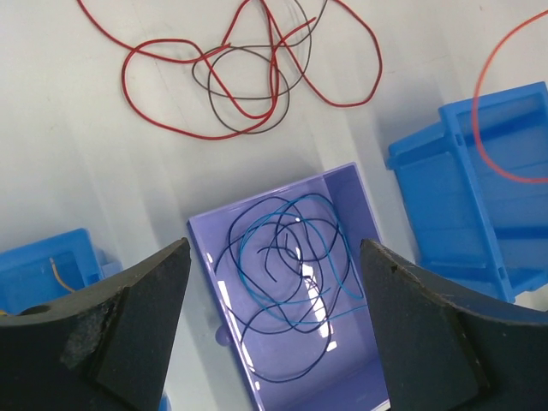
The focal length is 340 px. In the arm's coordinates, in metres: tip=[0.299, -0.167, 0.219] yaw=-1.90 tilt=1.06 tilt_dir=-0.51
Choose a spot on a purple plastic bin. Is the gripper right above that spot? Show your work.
Purple plastic bin: pixel (345, 381)
Spot straight below the gripper: (214, 254)
Offset right in the image ≈ 0.145 m
Offset up in the image ≈ -0.140 m
Image right, in the arm's axes = (cos(yaw), sin(yaw)) = (cos(-1.90), sin(-1.90)) = (-0.323, -0.946)
Image up, in the arm's axes = (-sin(yaw), cos(yaw)) = (0.946, -0.323)
Move = offset right * image right + offset up * image up = 0.145 * (-0.323, -0.946) + (-0.140) * (0.946, -0.323) = (-0.179, -0.092) m
Target = tip + move = (0.299, -0.167) + (-0.179, -0.092) = (0.120, -0.259) m
Distance to move = sqrt((-0.179)^2 + (-0.092)^2) = 0.201 m
Lined up (within 0.02 m)? 0.201 >= 0.02, so no
